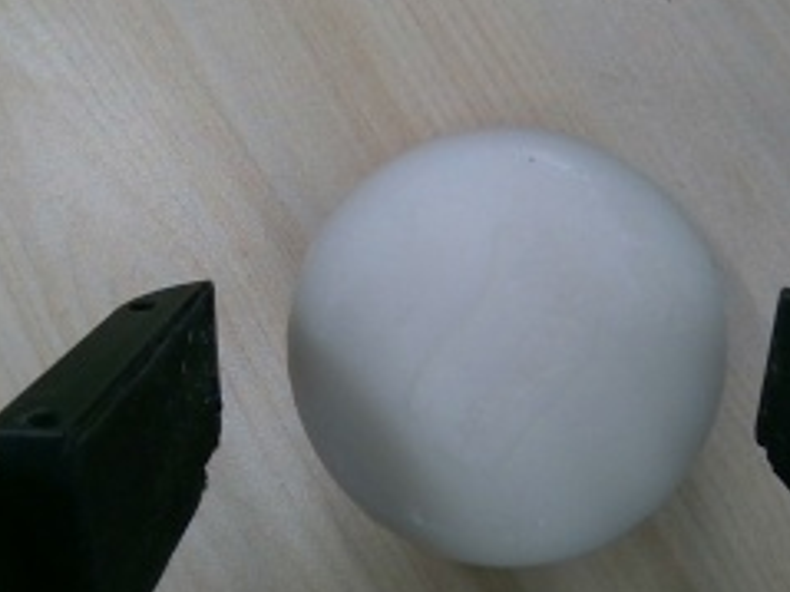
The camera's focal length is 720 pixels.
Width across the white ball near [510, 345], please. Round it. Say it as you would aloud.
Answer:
six centimetres
